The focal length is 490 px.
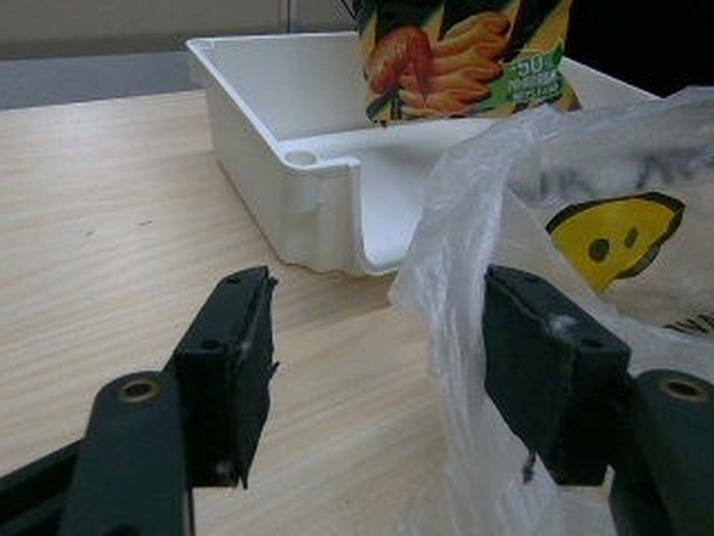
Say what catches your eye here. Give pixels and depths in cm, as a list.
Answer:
- tray (313,135): 41.7 cm
- plastic bag (648,280): 25.6 cm

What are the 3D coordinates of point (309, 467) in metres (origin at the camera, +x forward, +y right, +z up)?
(0.196, -0.020, -0.081)

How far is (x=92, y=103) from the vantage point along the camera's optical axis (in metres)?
0.424

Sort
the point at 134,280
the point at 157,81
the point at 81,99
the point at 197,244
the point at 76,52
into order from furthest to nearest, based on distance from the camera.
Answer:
1. the point at 157,81
2. the point at 81,99
3. the point at 76,52
4. the point at 197,244
5. the point at 134,280

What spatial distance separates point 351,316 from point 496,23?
0.723ft

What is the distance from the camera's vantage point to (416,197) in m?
0.362

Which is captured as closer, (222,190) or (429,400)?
(429,400)

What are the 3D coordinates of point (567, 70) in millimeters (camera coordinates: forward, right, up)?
(403, 173, 162)

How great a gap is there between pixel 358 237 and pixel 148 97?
316 millimetres

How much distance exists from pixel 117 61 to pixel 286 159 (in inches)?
87.91

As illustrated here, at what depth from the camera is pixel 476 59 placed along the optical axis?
0.335 m

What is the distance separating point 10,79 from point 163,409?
245.1cm

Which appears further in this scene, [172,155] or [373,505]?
[172,155]

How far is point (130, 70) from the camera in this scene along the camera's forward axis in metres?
2.071

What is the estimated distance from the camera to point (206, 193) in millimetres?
337

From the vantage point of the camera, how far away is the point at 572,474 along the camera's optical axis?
0.251 ft

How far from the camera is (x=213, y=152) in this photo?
0.383m

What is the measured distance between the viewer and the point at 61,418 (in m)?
0.197
